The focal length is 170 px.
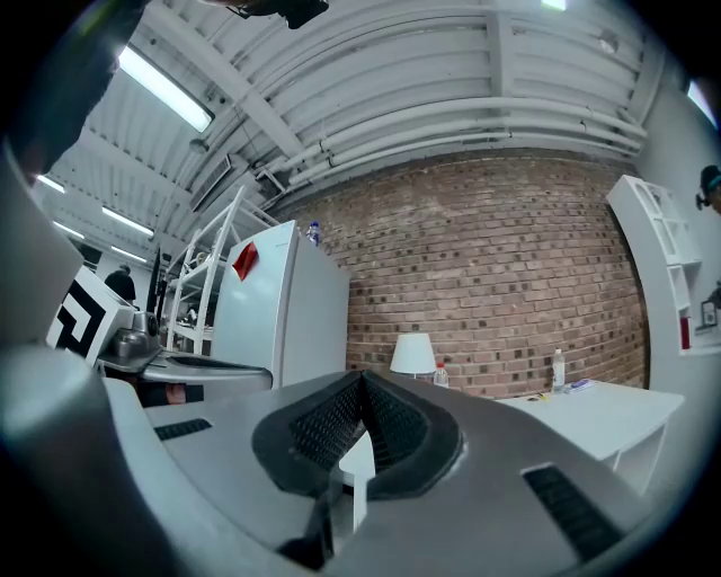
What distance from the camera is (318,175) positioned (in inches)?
53.60

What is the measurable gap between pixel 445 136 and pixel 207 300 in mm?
1946

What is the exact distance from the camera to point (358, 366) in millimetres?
956

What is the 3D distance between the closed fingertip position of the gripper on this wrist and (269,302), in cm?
52.9

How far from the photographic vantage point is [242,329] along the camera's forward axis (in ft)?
1.84

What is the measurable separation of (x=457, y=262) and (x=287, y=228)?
0.89 m

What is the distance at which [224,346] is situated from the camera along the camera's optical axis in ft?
1.93

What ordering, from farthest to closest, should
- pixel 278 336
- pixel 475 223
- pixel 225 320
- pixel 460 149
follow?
1. pixel 460 149
2. pixel 475 223
3. pixel 225 320
4. pixel 278 336

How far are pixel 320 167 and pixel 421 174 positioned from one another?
0.86m

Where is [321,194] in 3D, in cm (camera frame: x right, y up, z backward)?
(-40.4, 92.5, -155.2)

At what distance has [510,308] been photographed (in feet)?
2.36

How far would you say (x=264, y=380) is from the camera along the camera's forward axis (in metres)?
0.12

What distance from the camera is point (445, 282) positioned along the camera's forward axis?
0.90 metres

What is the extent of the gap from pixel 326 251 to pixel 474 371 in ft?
4.10

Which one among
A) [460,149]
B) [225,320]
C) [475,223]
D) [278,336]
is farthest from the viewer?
[460,149]

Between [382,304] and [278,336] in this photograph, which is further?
[382,304]

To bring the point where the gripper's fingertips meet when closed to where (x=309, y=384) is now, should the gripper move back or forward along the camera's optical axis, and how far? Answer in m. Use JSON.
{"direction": "back", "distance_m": 0.024}

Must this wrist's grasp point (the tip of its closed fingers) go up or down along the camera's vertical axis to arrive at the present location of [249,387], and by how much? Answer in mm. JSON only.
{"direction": "down", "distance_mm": 28}

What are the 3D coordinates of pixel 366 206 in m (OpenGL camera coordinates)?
(0.037, 0.634, -1.270)

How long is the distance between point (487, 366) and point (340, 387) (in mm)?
952

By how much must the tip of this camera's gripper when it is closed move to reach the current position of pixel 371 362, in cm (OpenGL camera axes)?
(6.0, -38.7, -83.0)

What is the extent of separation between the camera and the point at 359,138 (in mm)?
1136

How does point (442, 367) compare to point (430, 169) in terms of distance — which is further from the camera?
point (430, 169)

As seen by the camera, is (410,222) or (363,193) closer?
(410,222)

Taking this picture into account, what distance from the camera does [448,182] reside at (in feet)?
3.44

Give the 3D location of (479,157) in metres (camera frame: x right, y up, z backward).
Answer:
(0.942, 1.042, -1.002)

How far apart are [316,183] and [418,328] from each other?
1.74 m
